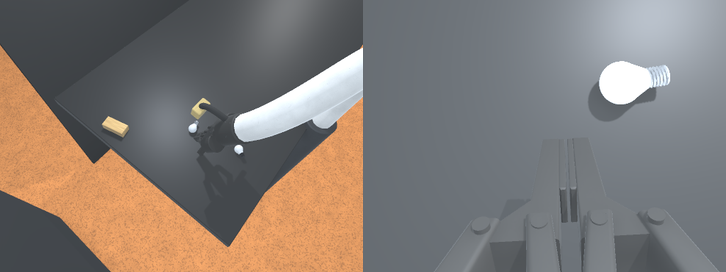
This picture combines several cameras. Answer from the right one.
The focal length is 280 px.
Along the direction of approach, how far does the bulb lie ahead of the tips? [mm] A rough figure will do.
roughly 38 millimeters

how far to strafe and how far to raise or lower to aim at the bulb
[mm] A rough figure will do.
right by 35 millimeters, up by 18 millimeters

